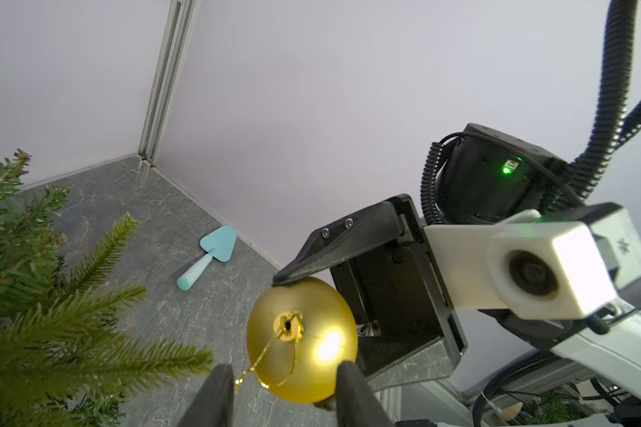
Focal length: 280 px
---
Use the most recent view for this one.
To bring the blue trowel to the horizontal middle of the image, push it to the right.
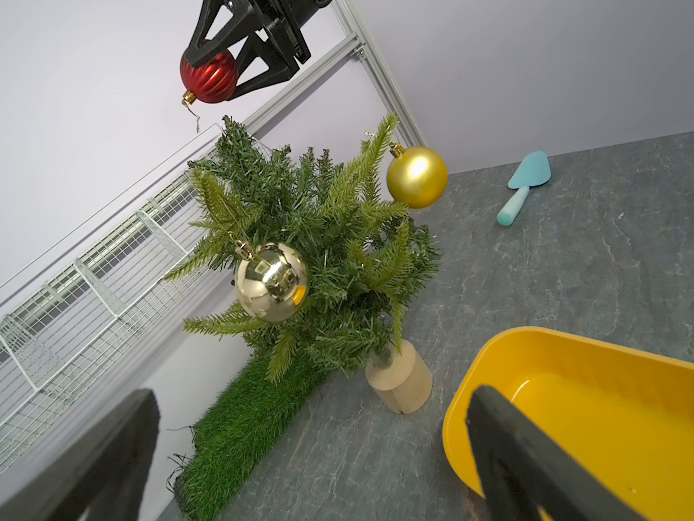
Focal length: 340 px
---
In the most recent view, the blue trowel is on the right.
